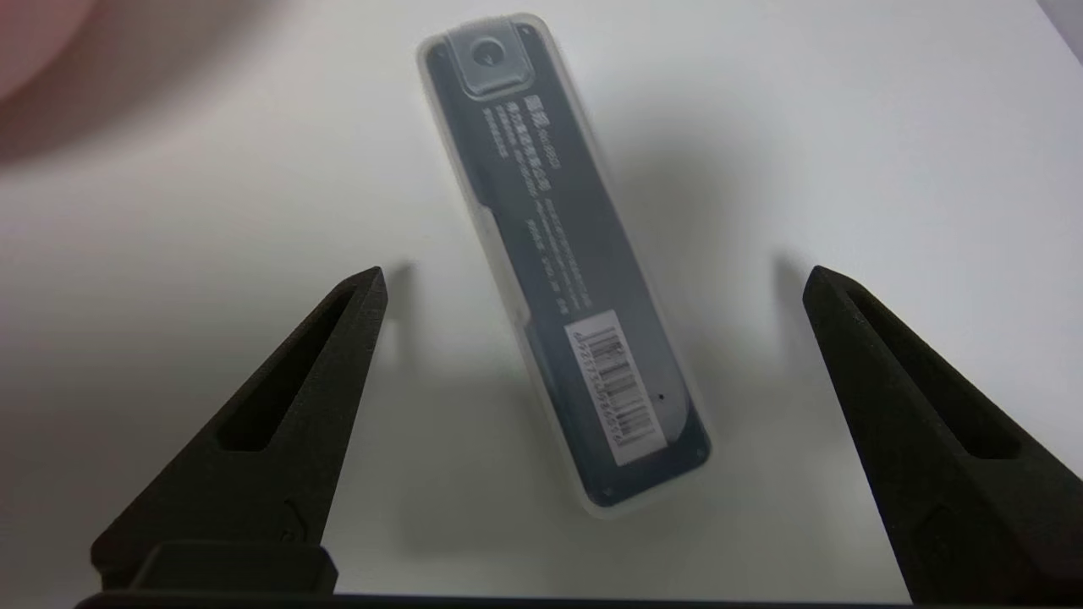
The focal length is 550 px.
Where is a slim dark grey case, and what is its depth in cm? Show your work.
Pixel: (566, 263)
Edges: (496, 285), (627, 235)
Size in the image = sqrt((627 - 496)**2 + (285 - 235)**2) = 140 px
Real size ~ 3.7 cm
Distance = focal length * real size / size in the image = 550 * 3.7 / 140 = 14.5 cm
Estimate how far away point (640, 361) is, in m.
0.139
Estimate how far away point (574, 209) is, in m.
0.144
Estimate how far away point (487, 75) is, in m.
0.147
